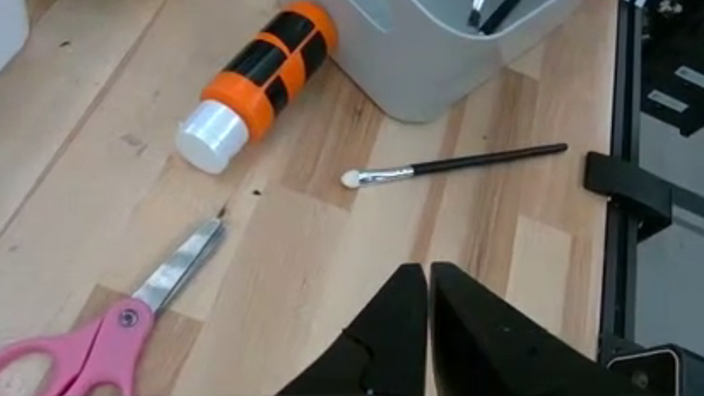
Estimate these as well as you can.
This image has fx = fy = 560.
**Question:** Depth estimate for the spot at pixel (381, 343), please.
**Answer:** 7.0 centimeters from the camera.

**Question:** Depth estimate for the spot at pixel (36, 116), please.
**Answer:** 25.8 centimeters from the camera.

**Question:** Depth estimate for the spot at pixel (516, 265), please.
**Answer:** 28.5 centimeters from the camera.

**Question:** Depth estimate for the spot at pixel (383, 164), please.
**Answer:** 29.3 centimeters from the camera.

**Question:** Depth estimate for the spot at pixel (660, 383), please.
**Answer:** 22.5 centimeters from the camera.

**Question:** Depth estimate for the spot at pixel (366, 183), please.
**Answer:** 28.3 centimeters from the camera.

